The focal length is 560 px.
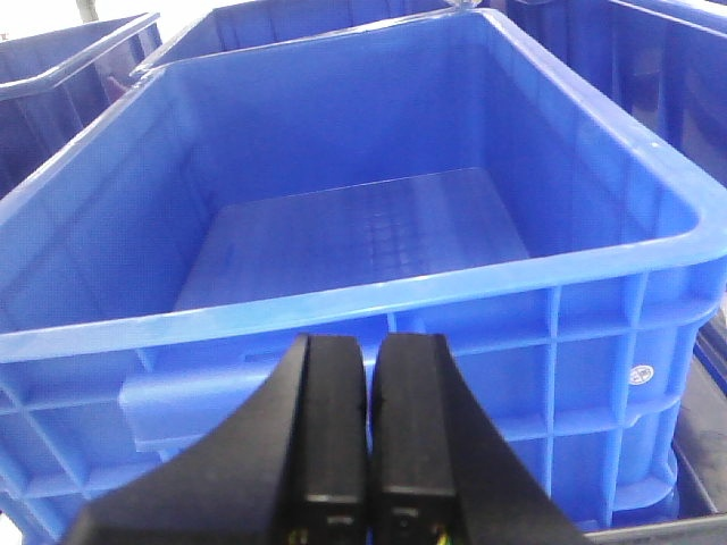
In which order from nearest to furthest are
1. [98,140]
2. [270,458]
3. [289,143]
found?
[270,458], [98,140], [289,143]

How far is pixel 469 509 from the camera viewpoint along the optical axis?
0.069 metres

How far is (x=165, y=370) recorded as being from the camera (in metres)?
0.195

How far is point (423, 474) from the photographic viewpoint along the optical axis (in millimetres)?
78

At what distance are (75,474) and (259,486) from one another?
7.75 inches

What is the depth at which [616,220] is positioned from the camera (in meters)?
0.261

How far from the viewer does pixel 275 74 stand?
54.7 centimetres

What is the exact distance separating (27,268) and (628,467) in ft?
1.002

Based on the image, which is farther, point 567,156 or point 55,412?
point 567,156

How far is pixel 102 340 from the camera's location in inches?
7.29

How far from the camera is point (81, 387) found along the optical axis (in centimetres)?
20.4

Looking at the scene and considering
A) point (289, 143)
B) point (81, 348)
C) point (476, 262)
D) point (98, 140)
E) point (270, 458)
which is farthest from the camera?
point (289, 143)

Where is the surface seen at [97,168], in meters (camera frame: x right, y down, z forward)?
(-0.172, -0.054, 0.385)

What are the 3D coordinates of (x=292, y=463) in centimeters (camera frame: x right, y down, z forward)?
(-0.8, 3.0, 7.8)

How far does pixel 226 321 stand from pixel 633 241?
0.177m

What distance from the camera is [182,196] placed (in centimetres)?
52.3

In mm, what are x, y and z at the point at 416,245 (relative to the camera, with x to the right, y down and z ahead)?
(57, -2, 485)

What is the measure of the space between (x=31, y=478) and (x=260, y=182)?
0.406 m

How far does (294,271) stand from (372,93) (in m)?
0.198

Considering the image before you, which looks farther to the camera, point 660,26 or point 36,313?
point 660,26

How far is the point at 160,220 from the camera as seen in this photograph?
471mm

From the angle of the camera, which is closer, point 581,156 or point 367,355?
point 367,355

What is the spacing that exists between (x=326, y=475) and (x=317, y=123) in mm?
514
